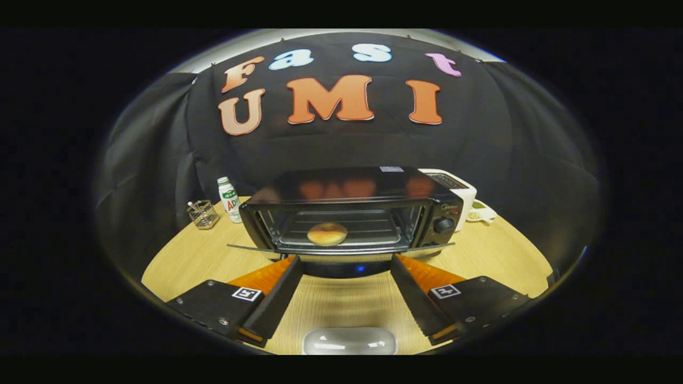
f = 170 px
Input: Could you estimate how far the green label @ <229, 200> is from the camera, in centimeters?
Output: 50.5 centimeters
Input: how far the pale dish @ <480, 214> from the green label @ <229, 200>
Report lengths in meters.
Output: 0.879 meters
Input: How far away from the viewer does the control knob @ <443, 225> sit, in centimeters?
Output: 24.3 centimeters
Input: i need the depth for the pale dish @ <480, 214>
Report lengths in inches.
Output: 18.8 inches
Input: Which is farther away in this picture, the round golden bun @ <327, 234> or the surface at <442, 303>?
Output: the round golden bun @ <327, 234>
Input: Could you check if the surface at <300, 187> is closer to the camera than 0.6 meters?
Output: yes
